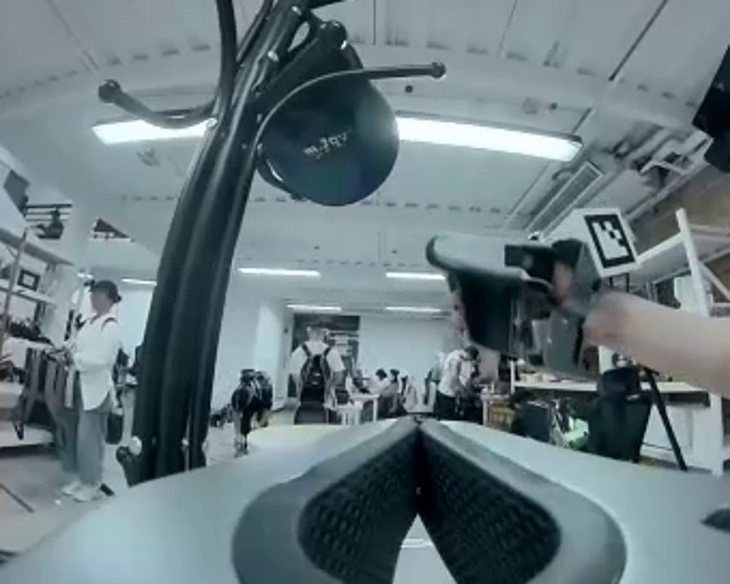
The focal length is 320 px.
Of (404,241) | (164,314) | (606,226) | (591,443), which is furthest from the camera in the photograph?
(404,241)

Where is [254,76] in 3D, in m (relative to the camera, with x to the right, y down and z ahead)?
(-0.109, -0.198, 0.262)

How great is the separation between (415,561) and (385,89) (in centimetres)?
295.7

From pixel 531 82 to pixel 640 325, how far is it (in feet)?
6.091

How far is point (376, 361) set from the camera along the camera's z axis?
4.830 meters

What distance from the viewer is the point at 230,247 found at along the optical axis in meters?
0.244

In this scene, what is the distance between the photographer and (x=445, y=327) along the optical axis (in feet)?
15.908

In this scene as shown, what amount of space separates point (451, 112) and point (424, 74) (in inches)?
79.49

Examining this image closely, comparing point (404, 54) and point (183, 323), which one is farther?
point (404, 54)

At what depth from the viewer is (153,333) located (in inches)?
7.89

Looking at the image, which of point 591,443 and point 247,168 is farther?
point 591,443

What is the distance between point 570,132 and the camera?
196.1 cm

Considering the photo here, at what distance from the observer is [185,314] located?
0.711ft

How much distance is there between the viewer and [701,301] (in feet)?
3.826

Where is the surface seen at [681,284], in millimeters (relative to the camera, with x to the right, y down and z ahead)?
(2025, -5, 1514)

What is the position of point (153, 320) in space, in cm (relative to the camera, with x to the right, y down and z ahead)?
(-14.1, 2.1, 20.2)

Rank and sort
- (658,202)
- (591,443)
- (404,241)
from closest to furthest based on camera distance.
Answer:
(591,443)
(658,202)
(404,241)

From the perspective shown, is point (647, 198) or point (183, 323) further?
point (647, 198)

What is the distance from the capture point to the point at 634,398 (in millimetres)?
1343

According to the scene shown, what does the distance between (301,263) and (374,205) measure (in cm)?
139.3

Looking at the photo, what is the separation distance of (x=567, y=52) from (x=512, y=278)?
202.4 cm

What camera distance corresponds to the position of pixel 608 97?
1406 mm

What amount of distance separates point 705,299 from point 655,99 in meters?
1.360
